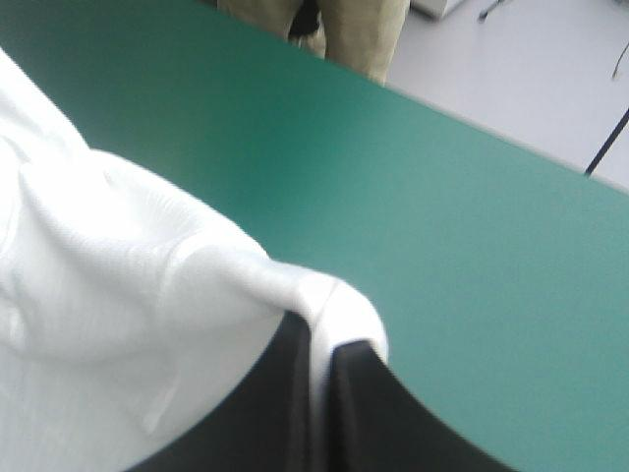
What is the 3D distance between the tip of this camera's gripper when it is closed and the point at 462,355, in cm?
40.4

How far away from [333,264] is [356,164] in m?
0.14

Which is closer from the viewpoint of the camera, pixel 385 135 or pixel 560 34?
pixel 385 135

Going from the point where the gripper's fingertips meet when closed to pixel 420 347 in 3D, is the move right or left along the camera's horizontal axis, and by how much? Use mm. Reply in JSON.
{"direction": "right", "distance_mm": 104}

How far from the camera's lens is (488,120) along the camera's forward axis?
1.70 metres

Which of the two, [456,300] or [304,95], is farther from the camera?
[304,95]

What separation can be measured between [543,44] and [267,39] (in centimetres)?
164.1

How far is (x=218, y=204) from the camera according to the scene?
559mm

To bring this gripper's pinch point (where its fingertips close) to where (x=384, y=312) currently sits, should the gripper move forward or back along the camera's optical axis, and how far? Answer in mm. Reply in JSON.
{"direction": "forward", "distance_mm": 380}

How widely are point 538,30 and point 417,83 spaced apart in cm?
65.7

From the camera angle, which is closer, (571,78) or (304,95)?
(304,95)

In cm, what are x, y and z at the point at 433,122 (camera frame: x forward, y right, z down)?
(65.9, 16.3, -12.3)

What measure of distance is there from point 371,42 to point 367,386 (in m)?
0.95

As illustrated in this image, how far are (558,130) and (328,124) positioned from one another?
4.464 ft

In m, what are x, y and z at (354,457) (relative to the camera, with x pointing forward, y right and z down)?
(0.062, 0.005, 0.031)

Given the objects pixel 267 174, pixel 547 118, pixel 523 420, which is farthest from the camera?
pixel 547 118

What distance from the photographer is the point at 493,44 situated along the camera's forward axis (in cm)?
193.4

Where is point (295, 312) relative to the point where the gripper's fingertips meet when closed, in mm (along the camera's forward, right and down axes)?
(-9, -6, -9)

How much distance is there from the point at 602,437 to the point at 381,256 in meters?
0.27

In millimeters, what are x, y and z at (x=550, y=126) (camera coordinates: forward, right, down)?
(1713, 830, -304)

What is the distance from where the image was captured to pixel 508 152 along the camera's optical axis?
0.64 m

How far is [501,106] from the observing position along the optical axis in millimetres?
1744

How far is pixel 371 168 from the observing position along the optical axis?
23.90 inches

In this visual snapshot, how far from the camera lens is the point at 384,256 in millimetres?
539

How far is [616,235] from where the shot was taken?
1.907 feet

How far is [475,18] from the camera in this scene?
6.614ft

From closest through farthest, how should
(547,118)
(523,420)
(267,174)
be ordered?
(523,420), (267,174), (547,118)
